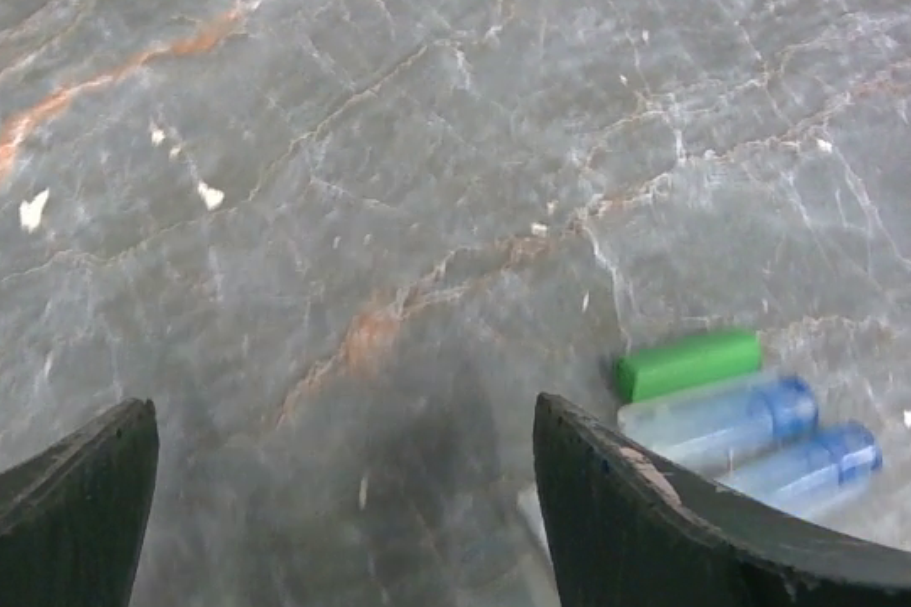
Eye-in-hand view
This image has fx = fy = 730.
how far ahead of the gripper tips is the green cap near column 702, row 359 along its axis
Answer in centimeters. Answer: 1.8 cm
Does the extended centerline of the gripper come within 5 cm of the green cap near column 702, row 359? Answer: no
